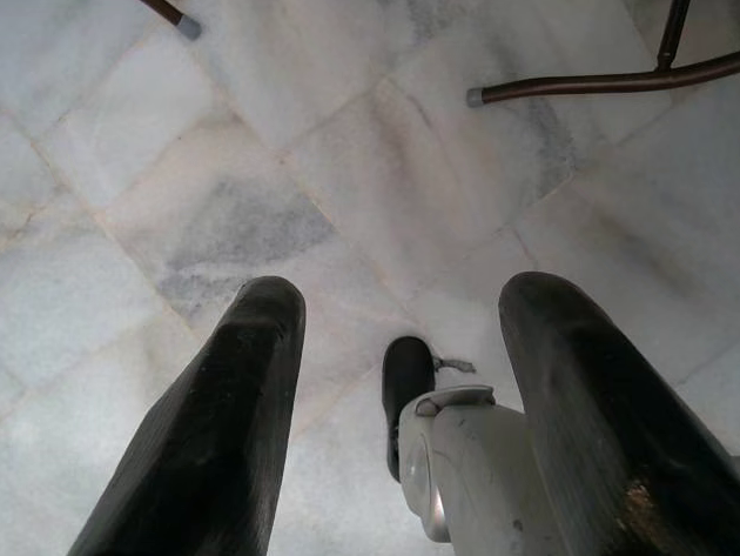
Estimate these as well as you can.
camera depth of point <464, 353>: 0.664 meters
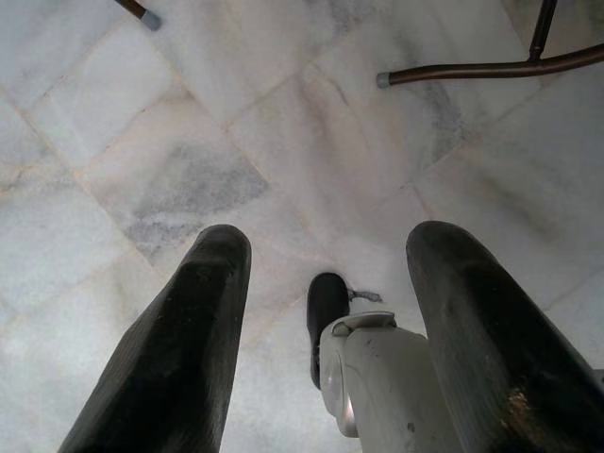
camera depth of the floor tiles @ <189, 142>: 0.677 meters
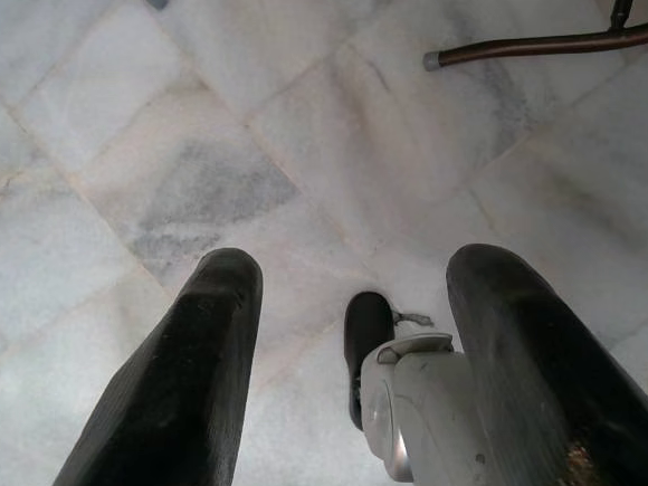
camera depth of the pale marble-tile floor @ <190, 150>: 0.680 meters
